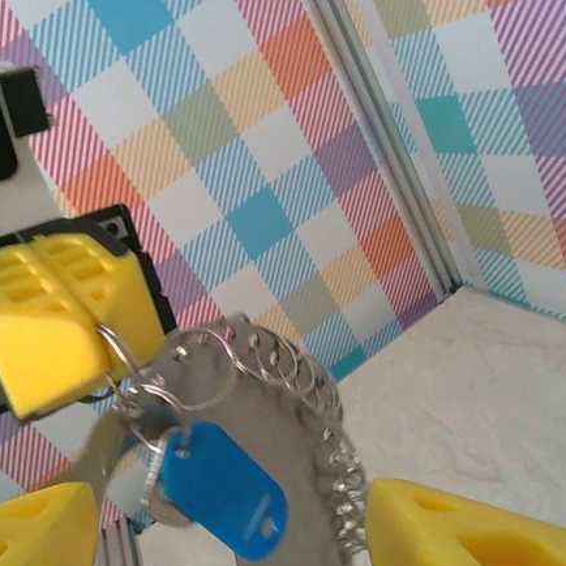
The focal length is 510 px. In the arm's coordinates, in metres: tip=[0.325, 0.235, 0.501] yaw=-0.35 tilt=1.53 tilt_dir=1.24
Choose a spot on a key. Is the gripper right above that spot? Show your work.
Key: at (219, 488)
Where the gripper would land: below the picture
Offset right in the picture: about -0.020 m
Offset up in the picture: about 0.040 m
Picture right, in the arm's axes = (cos(yaw), sin(yaw)) = (cos(-0.35), sin(-0.35)) = (0.939, -0.343)
Picture up, in the arm's axes = (-sin(yaw), cos(yaw)) = (0.343, 0.939)
Move = offset right * picture right + offset up * picture up = -0.020 * (0.939, -0.343) + 0.040 * (0.343, 0.939) = (-0.005, 0.044) m
Goal = tip + move = (0.325, 0.235) + (-0.005, 0.044) = (0.320, 0.279) m
Distance to move = sqrt((-0.005)^2 + 0.044^2) = 0.044 m
Lined up (within 0.02 m)? 0.044 >= 0.02, so no
